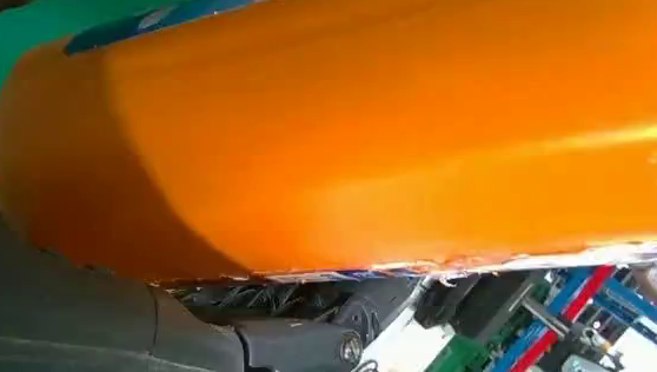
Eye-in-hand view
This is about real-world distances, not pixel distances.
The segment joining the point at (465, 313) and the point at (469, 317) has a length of 0.010 meters.
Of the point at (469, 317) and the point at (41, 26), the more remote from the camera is the point at (469, 317).
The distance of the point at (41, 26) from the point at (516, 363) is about 2.814 meters.
